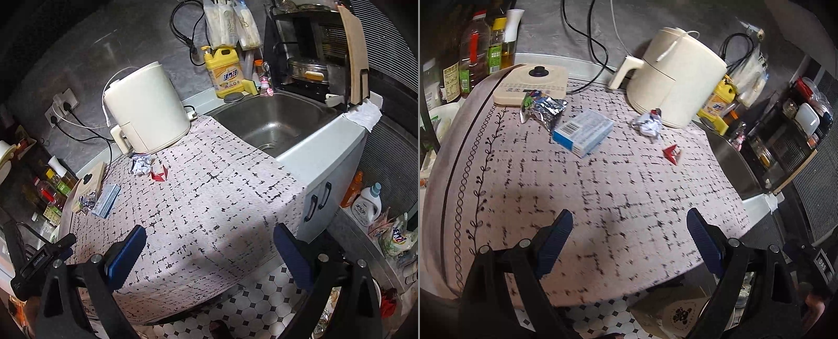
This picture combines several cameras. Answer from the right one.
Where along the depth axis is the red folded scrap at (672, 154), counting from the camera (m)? I'd say 0.369 meters.
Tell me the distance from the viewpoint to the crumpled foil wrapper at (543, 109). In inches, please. Somewhere near 9.9 inches.
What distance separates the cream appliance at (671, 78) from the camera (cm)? That's 32.8 centimeters.
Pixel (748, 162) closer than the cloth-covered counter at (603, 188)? no
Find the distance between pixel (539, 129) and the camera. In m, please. About 0.253 meters from the camera.
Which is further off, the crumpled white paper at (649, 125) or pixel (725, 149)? Pixel (725, 149), I'd say.
